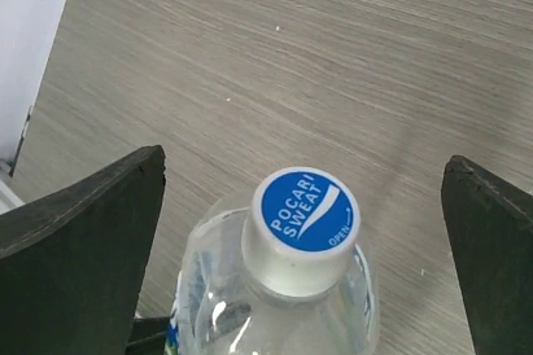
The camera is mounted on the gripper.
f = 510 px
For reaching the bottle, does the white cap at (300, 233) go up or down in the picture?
down
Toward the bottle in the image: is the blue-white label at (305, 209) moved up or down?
down
